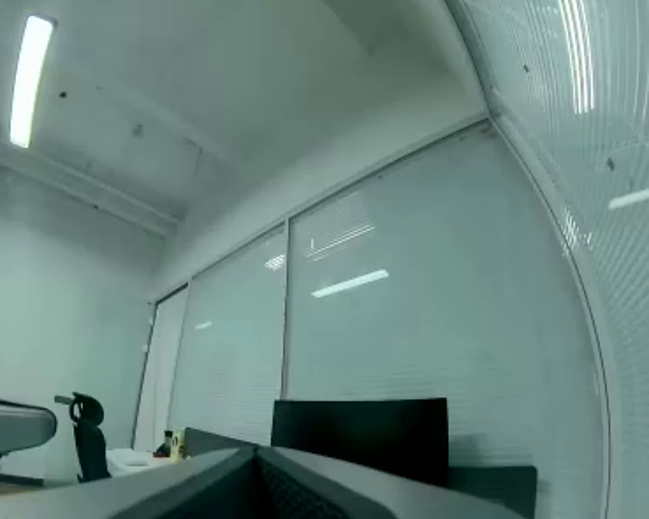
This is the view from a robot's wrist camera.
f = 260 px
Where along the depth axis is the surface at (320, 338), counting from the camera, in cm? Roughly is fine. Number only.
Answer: 122
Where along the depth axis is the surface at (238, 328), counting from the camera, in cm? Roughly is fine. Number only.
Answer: 162
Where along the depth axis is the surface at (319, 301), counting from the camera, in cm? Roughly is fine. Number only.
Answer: 133
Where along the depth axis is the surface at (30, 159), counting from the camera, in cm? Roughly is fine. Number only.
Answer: 204
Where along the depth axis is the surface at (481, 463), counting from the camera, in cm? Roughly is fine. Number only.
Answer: 65
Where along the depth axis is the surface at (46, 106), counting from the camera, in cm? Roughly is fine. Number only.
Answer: 173
